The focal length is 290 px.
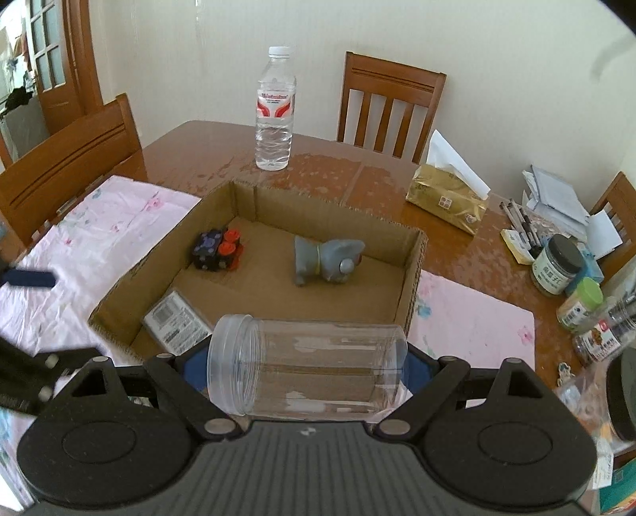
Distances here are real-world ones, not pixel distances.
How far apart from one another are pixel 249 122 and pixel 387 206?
1.12 m

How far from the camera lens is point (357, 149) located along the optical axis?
583mm

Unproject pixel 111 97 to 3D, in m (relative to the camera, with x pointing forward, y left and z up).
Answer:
(1.387, 1.312, 1.168)

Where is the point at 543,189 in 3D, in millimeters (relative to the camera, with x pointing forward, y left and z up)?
(803, -867, 307)

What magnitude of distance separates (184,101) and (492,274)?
162.0 centimetres

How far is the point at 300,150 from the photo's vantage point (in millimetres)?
558

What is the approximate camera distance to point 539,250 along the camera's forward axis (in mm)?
399

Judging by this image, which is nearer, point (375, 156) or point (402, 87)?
point (375, 156)

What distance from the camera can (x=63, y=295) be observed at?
29.6 centimetres

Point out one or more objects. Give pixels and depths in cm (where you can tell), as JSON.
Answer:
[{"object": "cardboard box", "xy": [413, 278], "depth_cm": 27.0}, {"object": "clear plastic jar", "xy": [308, 369]}]

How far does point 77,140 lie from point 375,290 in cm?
65.4

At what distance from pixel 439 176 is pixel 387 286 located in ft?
0.74

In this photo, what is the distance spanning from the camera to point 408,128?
1025 mm

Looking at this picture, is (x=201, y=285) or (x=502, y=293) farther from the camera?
(x=502, y=293)

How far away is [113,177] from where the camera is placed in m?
0.48

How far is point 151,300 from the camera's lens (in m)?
0.28

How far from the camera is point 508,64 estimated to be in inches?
27.59

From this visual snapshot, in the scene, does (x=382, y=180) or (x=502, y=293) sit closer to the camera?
(x=502, y=293)
